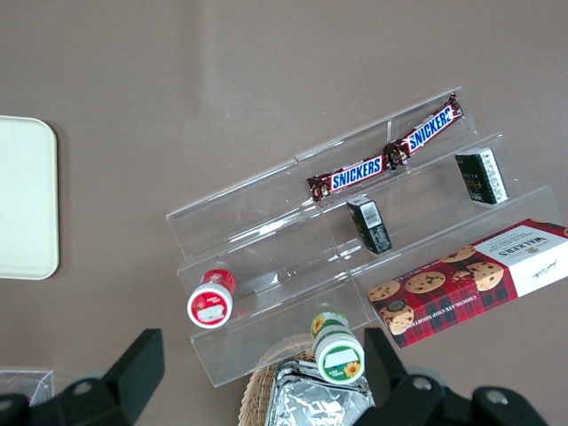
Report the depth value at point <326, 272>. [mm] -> about 590 mm
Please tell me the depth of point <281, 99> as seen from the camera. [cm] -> about 56.7 cm
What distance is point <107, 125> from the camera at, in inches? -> about 22.0 in
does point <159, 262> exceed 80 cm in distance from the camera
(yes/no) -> no
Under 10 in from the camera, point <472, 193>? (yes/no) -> no
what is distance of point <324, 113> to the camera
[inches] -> about 22.6 in
